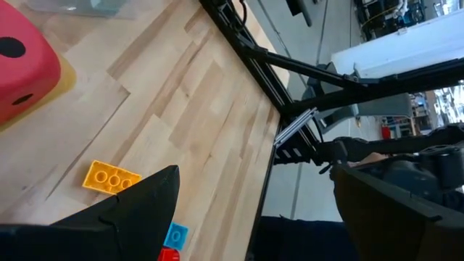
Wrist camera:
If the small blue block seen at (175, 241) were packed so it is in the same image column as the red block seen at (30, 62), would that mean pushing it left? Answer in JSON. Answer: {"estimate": "yes"}
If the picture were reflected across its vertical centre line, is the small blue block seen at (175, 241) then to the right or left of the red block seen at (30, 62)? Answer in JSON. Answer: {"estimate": "left"}
